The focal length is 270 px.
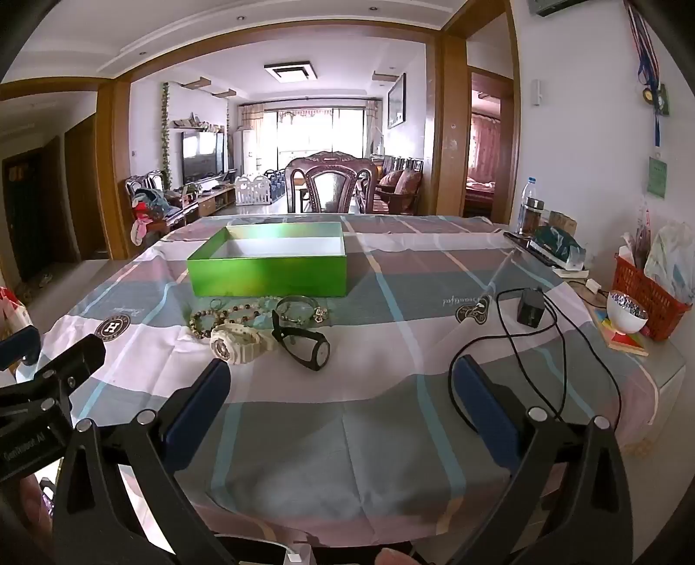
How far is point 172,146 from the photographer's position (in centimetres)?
315.9

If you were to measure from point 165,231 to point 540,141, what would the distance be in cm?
349.5

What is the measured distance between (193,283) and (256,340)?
0.648 feet

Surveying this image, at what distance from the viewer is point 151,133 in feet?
8.591

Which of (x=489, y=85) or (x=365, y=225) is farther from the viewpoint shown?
(x=489, y=85)

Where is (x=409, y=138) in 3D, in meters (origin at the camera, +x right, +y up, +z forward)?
(0.908, 1.998, 3.255)

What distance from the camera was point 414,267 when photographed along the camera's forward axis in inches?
22.10

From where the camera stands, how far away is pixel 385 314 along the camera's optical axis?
0.403m

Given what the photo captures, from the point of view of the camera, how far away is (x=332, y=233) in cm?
59.8

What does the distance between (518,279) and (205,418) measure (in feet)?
2.043

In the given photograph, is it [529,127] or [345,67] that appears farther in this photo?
[345,67]

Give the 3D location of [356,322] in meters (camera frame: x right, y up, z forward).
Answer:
(0.019, -0.057, 0.386)

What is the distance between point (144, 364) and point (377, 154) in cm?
574.4

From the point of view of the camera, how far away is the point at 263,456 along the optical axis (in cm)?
19.5

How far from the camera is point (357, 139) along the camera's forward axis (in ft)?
17.042

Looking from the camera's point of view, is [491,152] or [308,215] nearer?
[308,215]

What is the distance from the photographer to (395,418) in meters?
0.239

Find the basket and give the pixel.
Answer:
(647, 300)
